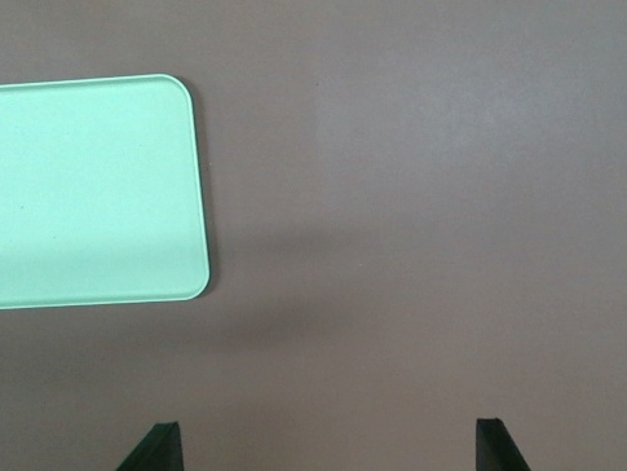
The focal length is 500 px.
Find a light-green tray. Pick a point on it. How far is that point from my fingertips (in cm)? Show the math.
Where the fingertips would meet: at (329, 427), depth ≈ 16.4 cm
Light-green tray: at (73, 185), depth ≈ 59.6 cm
Ahead = object depth − fingertip depth = 59.6 − 16.4 = 43.2 cm
Right of the fingertips ≈ -33.7 cm
Down from the fingertips ≈ -13.1 cm
Straight-line distance = √(ahead² + right² + down²) = √(43.2² + (-33.7)² + (-13.1)²) = 56.3 cm
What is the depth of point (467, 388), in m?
0.623
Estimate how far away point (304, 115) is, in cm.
57.9
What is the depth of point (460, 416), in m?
0.629
